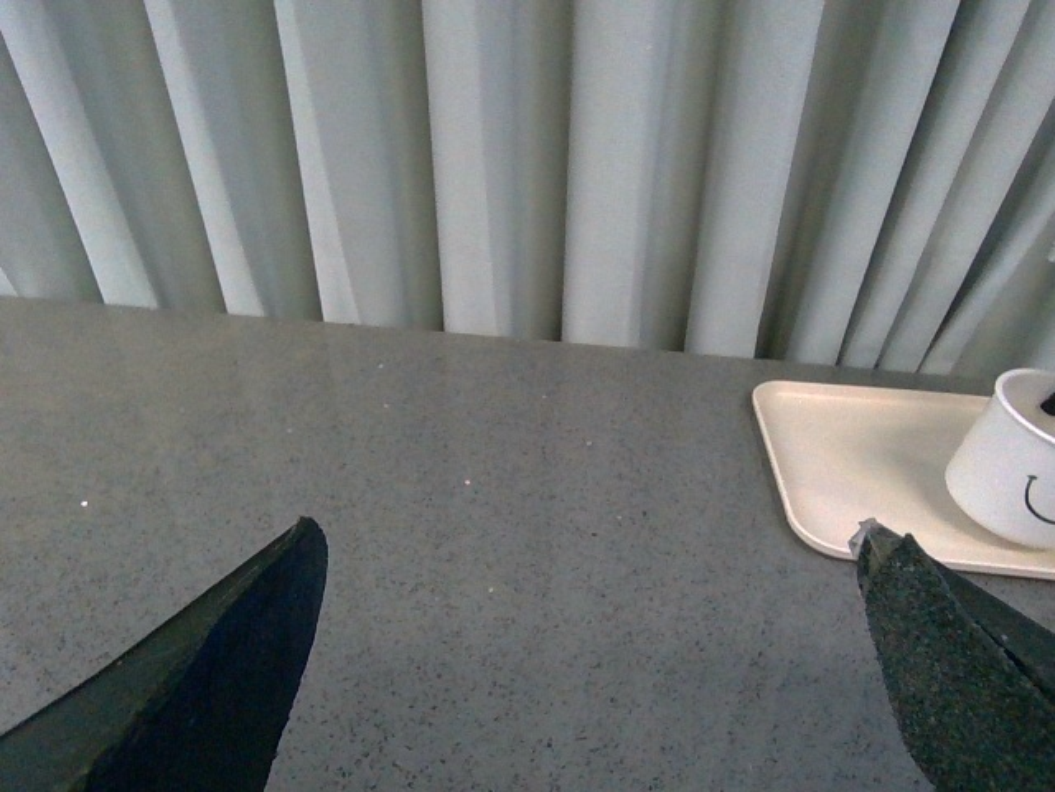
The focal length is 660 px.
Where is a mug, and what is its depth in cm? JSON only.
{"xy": [1001, 469], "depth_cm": 40.3}
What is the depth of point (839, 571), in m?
0.42
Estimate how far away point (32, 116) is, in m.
0.65
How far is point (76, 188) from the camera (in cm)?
66.2
